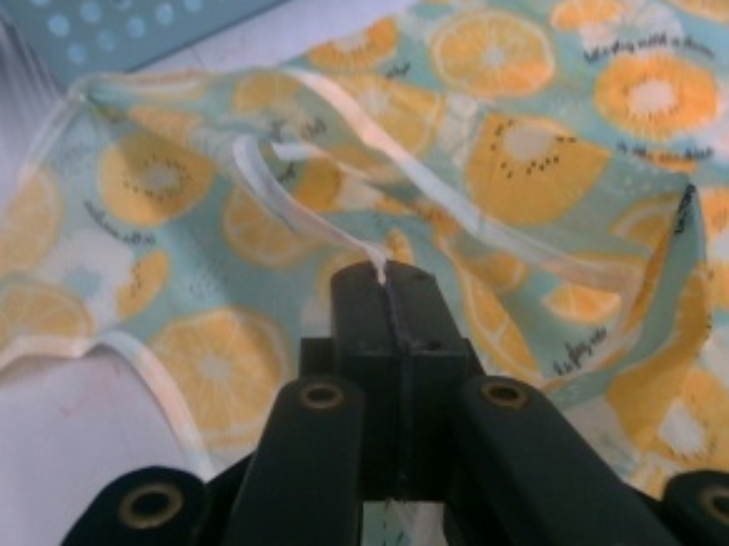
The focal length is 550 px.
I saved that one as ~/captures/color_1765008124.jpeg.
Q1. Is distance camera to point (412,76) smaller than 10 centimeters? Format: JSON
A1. {"result": false}

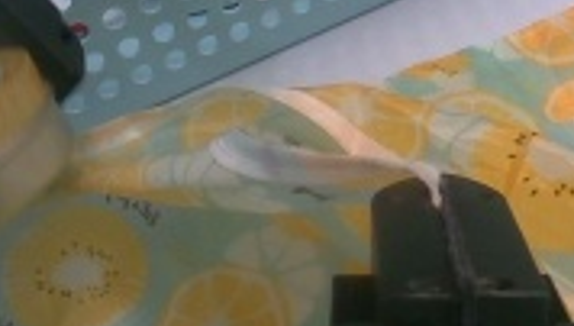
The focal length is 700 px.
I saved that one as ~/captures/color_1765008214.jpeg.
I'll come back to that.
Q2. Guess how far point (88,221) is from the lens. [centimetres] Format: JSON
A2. {"result_cm": 28.2}

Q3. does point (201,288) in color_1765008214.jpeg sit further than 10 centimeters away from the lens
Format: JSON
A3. {"result": true}

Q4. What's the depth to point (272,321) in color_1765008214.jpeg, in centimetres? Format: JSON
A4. {"result_cm": 24.1}

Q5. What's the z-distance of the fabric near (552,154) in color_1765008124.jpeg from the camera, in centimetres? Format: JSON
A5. {"result_cm": 19.0}

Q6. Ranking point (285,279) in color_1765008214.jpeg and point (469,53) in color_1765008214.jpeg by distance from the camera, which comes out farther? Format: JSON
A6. {"result": "point (469,53) in color_1765008214.jpeg"}

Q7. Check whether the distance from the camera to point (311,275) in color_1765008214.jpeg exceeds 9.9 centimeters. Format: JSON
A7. {"result": true}

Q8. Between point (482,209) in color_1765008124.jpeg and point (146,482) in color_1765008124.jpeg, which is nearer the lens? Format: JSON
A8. {"result": "point (146,482) in color_1765008124.jpeg"}

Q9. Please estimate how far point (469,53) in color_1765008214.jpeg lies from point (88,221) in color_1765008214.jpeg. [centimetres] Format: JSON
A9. {"result_cm": 17.1}

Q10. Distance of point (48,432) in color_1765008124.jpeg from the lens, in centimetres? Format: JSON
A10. {"result_cm": 18.0}

